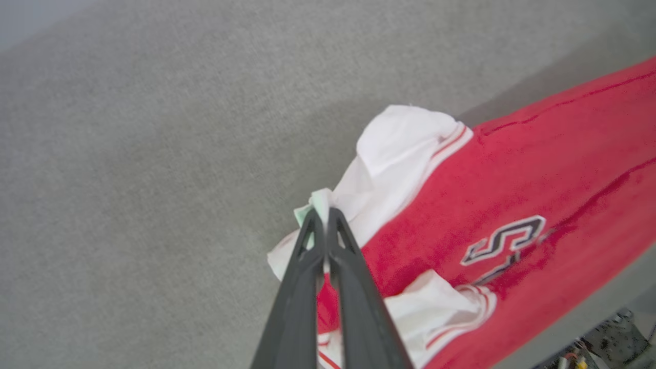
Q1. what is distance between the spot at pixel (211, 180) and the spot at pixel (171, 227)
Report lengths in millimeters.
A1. 51 mm.

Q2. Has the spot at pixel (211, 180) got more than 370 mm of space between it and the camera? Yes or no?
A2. No.

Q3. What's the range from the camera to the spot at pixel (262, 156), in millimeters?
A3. 218 mm.

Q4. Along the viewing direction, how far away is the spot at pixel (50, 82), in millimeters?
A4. 207 mm.

